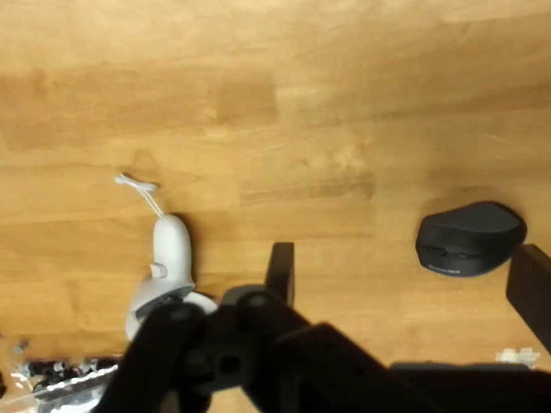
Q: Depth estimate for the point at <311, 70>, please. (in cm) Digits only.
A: 39.0
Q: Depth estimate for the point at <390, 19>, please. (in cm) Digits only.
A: 36.2
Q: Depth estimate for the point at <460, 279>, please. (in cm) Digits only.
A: 46.5
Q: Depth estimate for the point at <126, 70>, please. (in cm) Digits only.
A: 41.7
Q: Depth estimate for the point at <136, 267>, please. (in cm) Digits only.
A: 52.0
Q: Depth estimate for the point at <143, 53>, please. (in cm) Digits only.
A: 40.8
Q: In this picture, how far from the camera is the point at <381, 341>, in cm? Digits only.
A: 52.0
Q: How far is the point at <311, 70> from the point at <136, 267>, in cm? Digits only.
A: 29.0
